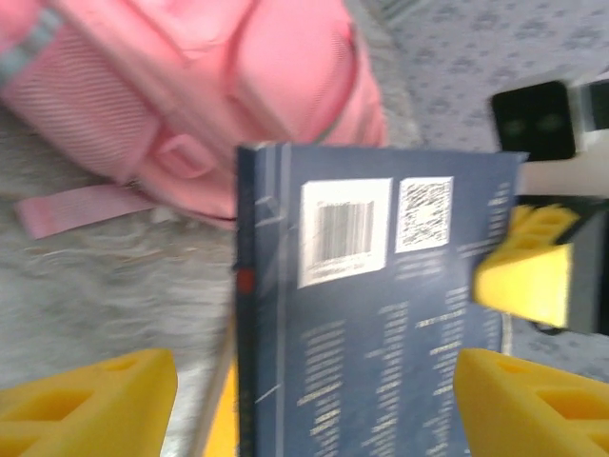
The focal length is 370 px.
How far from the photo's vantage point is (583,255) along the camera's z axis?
153 millimetres

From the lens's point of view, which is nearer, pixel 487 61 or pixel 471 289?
pixel 471 289

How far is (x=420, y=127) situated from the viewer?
2.530 ft

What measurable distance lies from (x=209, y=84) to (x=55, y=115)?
0.096 meters

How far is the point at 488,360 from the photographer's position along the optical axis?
8.1 cm

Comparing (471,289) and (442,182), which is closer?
(442,182)

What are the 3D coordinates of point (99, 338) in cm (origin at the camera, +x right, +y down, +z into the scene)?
(-14.6, 7.6, 25.7)

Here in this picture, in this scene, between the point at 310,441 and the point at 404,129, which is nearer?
the point at 310,441

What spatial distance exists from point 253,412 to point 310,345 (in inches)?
0.95

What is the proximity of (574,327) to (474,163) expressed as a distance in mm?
84

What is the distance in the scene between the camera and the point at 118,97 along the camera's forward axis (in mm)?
225

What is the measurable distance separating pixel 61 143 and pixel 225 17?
13.8 centimetres

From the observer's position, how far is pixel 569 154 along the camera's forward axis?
191mm

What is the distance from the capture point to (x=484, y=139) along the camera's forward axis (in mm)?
747

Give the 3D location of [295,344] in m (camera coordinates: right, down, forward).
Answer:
(-0.004, 0.033, 0.106)

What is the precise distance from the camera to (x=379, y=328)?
0.415 feet

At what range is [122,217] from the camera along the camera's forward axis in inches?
11.35
